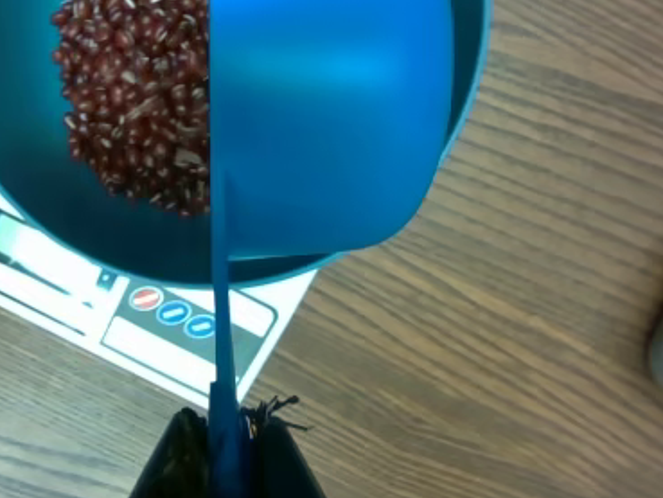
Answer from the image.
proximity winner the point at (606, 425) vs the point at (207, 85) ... the point at (207, 85)
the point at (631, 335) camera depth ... 32 cm
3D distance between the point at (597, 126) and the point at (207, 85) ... 19 cm
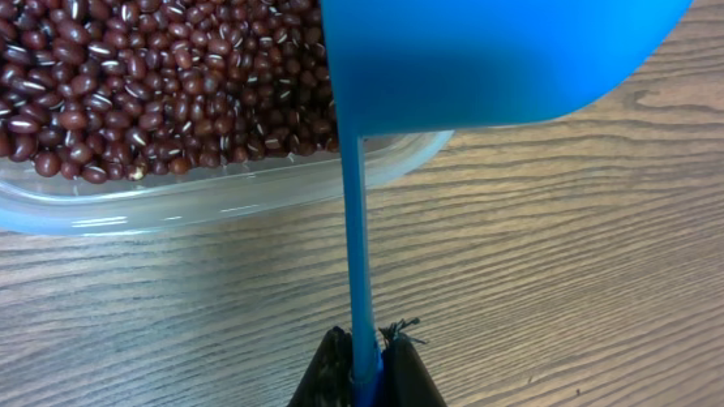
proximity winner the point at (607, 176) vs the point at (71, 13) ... the point at (71, 13)
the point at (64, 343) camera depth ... 18 cm
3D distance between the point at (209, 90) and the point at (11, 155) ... 6 cm
